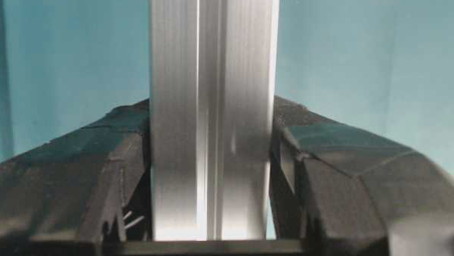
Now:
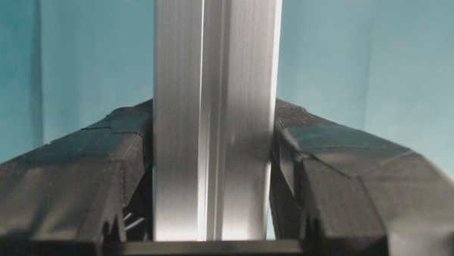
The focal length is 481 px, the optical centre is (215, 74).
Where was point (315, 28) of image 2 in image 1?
[328, 18]
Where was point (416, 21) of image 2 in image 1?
[448, 9]
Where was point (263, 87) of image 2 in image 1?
moved
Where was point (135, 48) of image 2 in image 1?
[117, 44]
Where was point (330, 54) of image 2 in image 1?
[346, 49]
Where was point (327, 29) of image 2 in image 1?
[343, 20]
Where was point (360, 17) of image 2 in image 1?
[382, 4]
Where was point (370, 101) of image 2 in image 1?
[392, 102]
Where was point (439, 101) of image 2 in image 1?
out of view
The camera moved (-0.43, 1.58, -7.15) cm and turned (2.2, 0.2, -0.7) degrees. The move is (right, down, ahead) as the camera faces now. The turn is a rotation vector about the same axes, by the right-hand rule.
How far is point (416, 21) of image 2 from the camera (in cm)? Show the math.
Same point in image 1: (448, 9)
Lens distortion: small
Corrected for the turn = (448, 9) rotated by (-2.2, -0.2, 0.7) degrees = (446, 31)
Shift in x = 446 - 416 = 30 px
Pixels from centre = 446 - 215 = 231 px
Depth = (focal length × move right - pixels from centre × move ahead) / shift = (481 × (-0.43) - 231 × (-7.15)) / 30 = (-206.83 - (-1651.65)) / 30 = 1444.82 / 30 = 48.2 cm
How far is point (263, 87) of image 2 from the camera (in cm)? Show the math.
Same point in image 1: it moved, so can't triangulate
Depth by eye ≈ 11.6 cm
